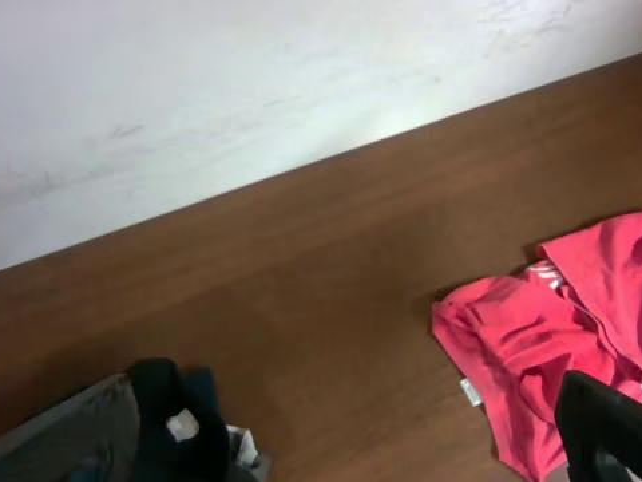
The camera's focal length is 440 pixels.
**Question:** Straight-line distance, the shirt @ 591,315 to pixel 312,38? Reply in plain English.
**Answer:** Pixel 312,38 lies at a distance from the shirt @ 591,315 of about 19.6in.

**Question:** From this vantage point, how far off is the shirt @ 591,315? Reply in plain English.
**Answer:** From where the picture was taken, the shirt @ 591,315 is about 21.3in away.

**Question:** Depth of pixel 312,38 from the viewer? Reply in plain English.
**Answer:** Measured from the camera, pixel 312,38 is 20.7in away.

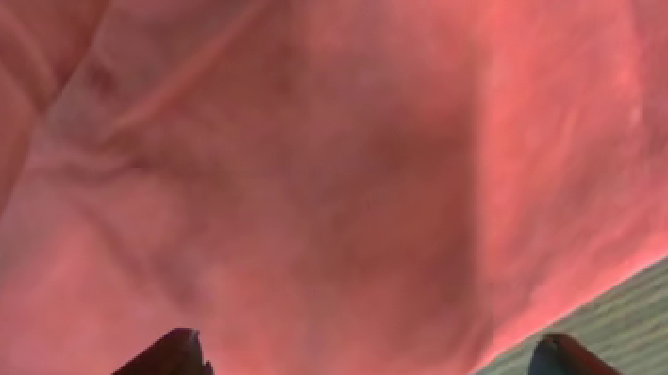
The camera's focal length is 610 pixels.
**Question:** Straight-line distance, pixel 359,23 to the shirt @ 333,83? Reply in plain English.
**Answer:** The shirt @ 333,83 lies at a distance from pixel 359,23 of about 0.7in.

**Question:** From this vantage point, how far off is pixel 314,23? Reply in plain English.
**Answer:** From where the picture was taken, pixel 314,23 is about 5.8in away.

**Question:** Depth of pixel 667,202 from the viewer? Reply in plain English.
**Answer:** Measured from the camera, pixel 667,202 is 4.8in away.

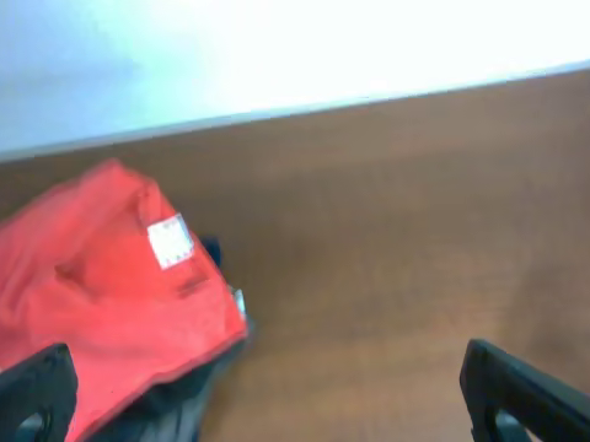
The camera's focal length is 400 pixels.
**Question:** Straight-line distance, pixel 448,398 to pixel 374,398? Reply in plain English.
**Answer:** Pixel 374,398 lies at a distance from pixel 448,398 of about 3.1in.

**Question:** From this vantage point, how far off is the T-shirt @ 87,295? Reply in plain English.
**Answer:** From where the picture was taken, the T-shirt @ 87,295 is about 12.5in away.

**Question:** Depth of pixel 448,398 from the viewer? Reply in plain English.
**Answer:** Measured from the camera, pixel 448,398 is 17.2in away.

